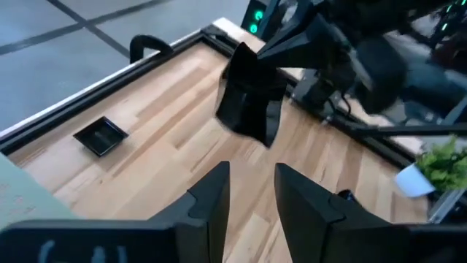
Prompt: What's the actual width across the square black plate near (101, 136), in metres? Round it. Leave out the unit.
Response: 0.06

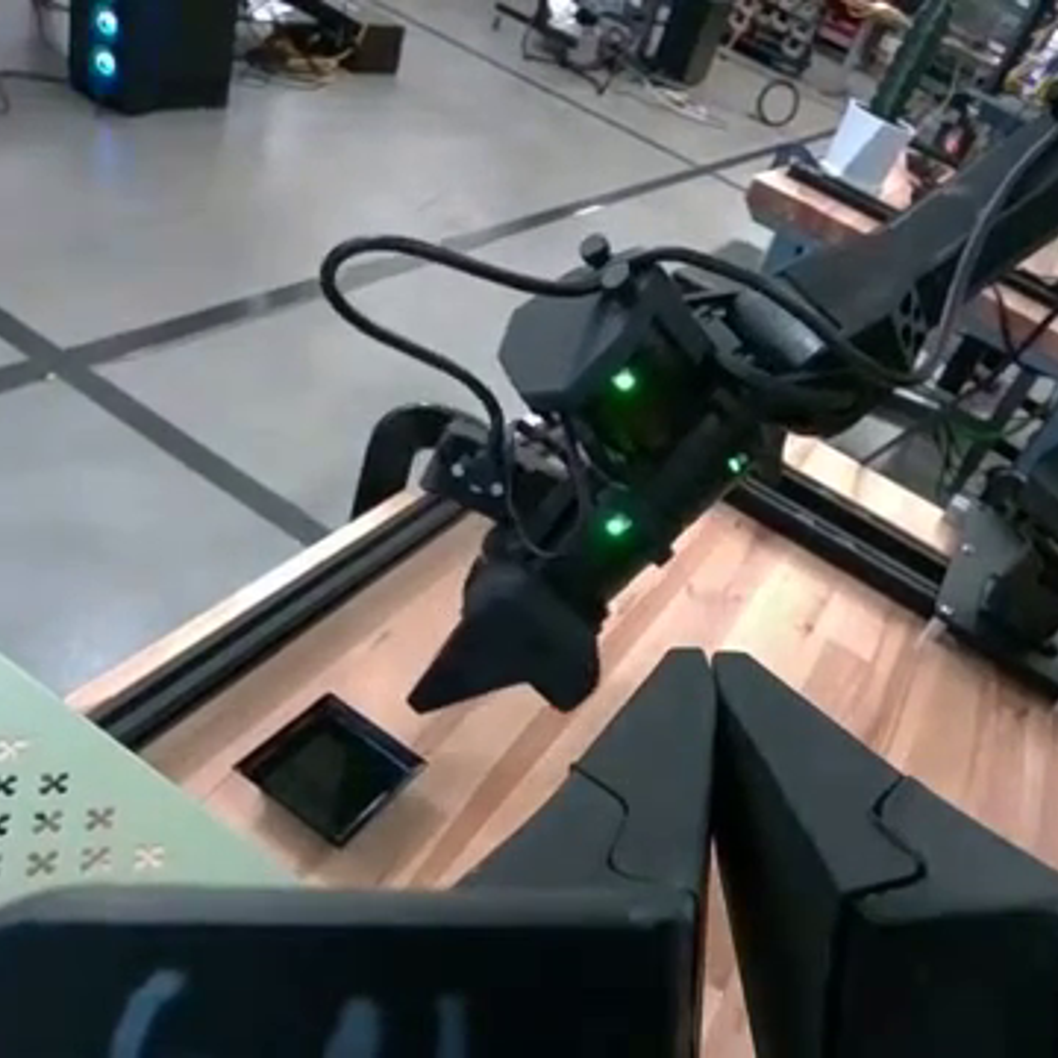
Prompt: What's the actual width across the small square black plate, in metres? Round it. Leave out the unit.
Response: 0.06

